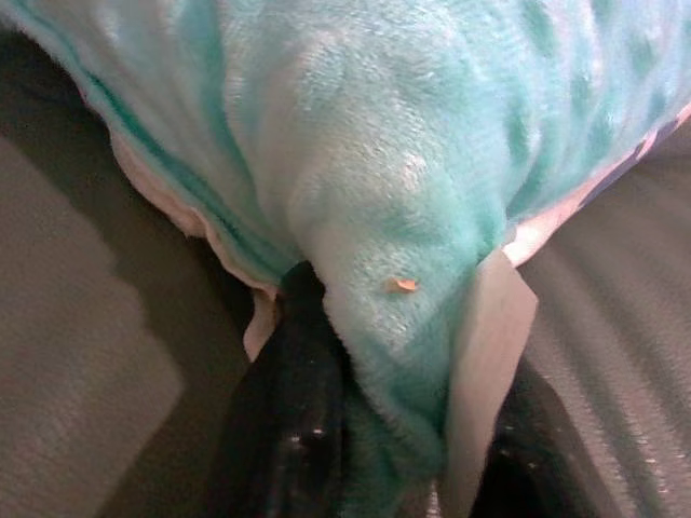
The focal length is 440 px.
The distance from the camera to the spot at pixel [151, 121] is 11 cm.
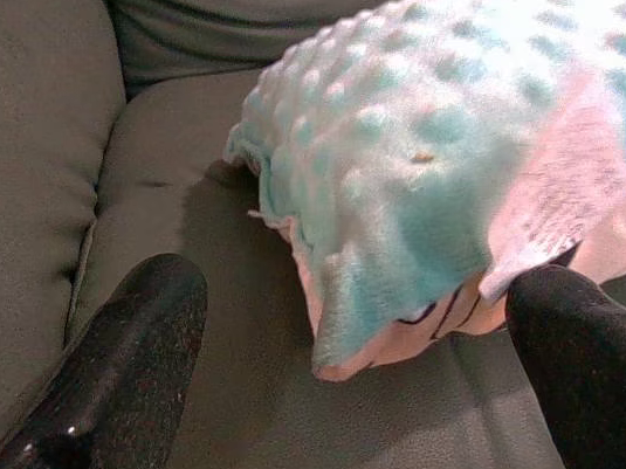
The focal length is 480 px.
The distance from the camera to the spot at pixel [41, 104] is 30 cm.
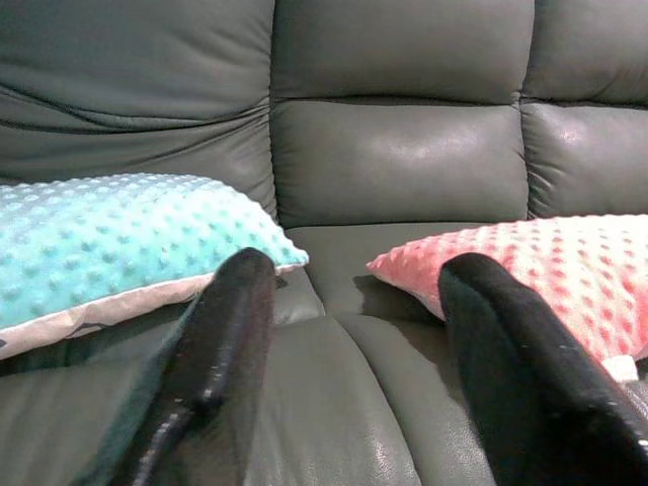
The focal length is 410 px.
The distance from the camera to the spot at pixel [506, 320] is 7 cm.
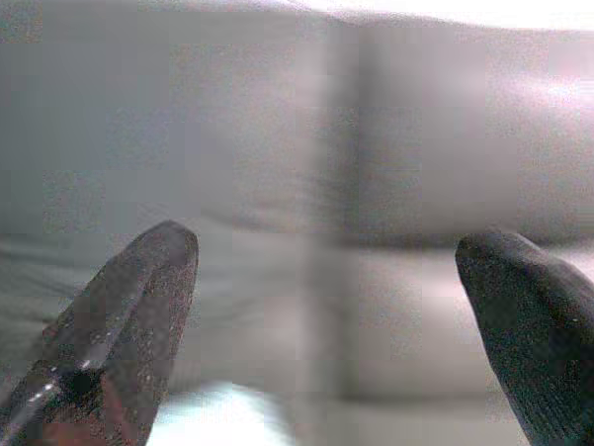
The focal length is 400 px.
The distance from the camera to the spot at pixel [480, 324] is 9 cm.
